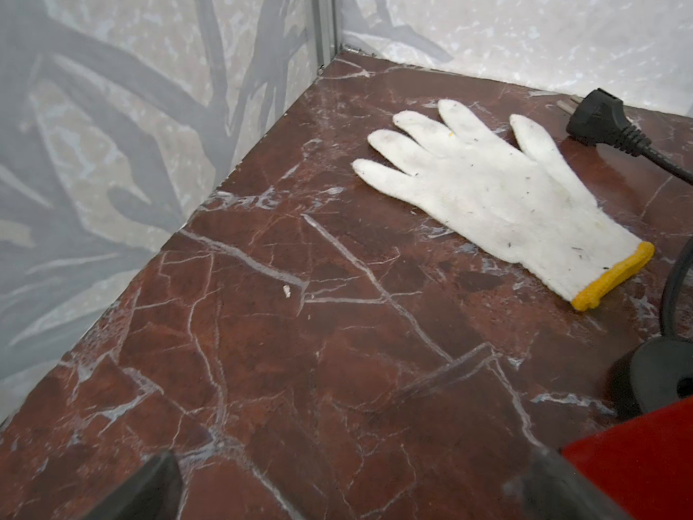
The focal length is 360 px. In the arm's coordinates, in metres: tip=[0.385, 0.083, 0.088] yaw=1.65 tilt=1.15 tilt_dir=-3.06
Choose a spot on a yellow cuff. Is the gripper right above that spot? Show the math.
Yellow cuff: at (615, 276)
Going straight down, the gripper lands at: (354, 510)
Error right in the image ≈ 0.155 m
Error up in the image ≈ 0.107 m
Image right, in the arm's axes = (cos(yaw), sin(yaw)) = (cos(1.65), sin(1.65)) = (-0.079, 0.997)
Image up, in the arm's axes = (-sin(yaw), cos(yaw)) = (-0.997, -0.079)
Move = error right · image right + error up · image up = 0.155 · (-0.079, 0.997) + 0.107 · (-0.997, -0.079) = (-0.119, 0.146) m
Target = tip + move = (0.385, 0.083) + (-0.119, 0.146) = (0.266, 0.229) m
Distance to move = √((-0.119)² + 0.146²) = 0.188 m
Lined up (within 0.02 m)? 0.188 ≥ 0.02, so no
